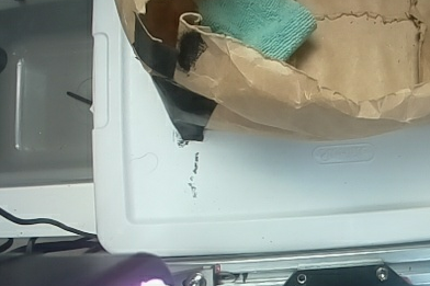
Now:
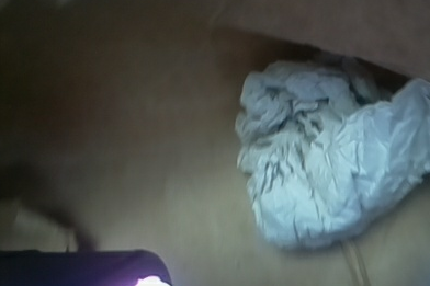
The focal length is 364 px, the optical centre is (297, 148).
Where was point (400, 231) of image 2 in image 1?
out of view
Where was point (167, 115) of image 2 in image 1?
out of view
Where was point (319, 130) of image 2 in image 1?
out of view
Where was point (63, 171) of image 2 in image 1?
out of view
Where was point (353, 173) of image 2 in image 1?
out of view
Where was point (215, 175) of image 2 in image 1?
out of view
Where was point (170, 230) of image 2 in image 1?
out of view
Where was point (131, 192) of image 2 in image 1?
out of view
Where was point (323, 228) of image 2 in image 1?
out of view
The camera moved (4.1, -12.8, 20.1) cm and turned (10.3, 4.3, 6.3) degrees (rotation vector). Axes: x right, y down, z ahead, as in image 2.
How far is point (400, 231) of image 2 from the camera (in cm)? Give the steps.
Same point in image 1: out of view, so can't triangulate
Depth: about 13.3 cm
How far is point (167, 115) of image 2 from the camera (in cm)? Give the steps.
Same point in image 1: out of view, so can't triangulate
Depth: about 13.6 cm
